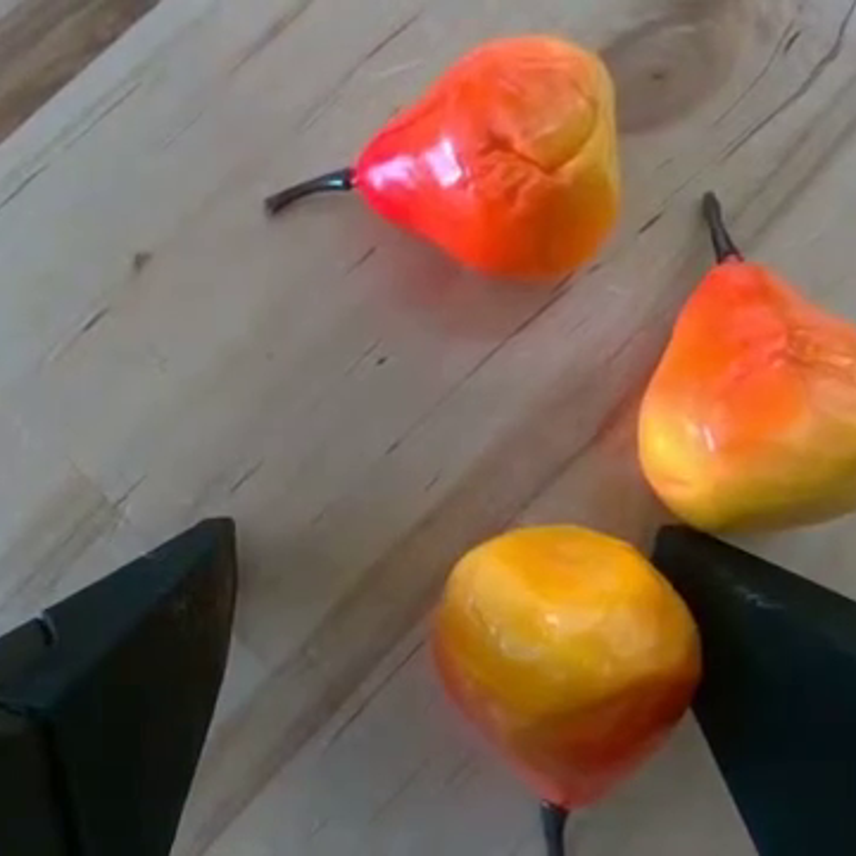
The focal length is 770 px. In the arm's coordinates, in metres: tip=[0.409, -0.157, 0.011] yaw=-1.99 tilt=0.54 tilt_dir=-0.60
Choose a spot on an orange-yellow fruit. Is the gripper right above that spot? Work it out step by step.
Orange-yellow fruit: at (567, 645)
Going straight down, the gripper lands at: (444, 568)
Error right in the image ≈ 0.008 m
Error up in the image ≈ -0.008 m
Image right, in the arm's axes = (cos(yaw), sin(yaw)) = (cos(-1.99), sin(-1.99)) = (-0.407, -0.913)
Image up, in the arm's axes = (-sin(yaw), cos(yaw)) = (0.913, -0.407)
Move = error right × image right + error up × image up = 0.008 × (-0.407, -0.913) + (-0.008) × (0.913, -0.407) = (-0.011, -0.004) m
Target = tip + move = (0.409, -0.157) + (-0.011, -0.004) = (0.398, -0.161) m
Length of the move = √((-0.011)² + (-0.004)²) = 0.012 m
Lined up (within 0.02 m)? 0.012 < 0.02, so yes
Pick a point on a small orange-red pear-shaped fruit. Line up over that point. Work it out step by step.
Small orange-red pear-shaped fruit: at (778, 407)
Going straight down, the gripper lands at: (444, 568)
Error right in the image ≈ 0.034 m
Error up in the image ≈ 0.017 m
Image right, in the arm's axes = (cos(yaw), sin(yaw)) = (cos(-1.99), sin(-1.99)) = (-0.407, -0.913)
Image up, in the arm's axes = (-sin(yaw), cos(yaw)) = (0.913, -0.407)
Move = error right × image right + error up × image up = 0.034 × (-0.407, -0.913) + 0.017 × (0.913, -0.407) = (0.002, -0.038) m
Target = tip + move = (0.409, -0.157) + (0.002, -0.038) = (0.411, -0.195) m
Length of the move = √(0.002² + (-0.038)²) = 0.038 m
Lined up to begin with (within 0.02 m)? 0.038 ≥ 0.02, so no
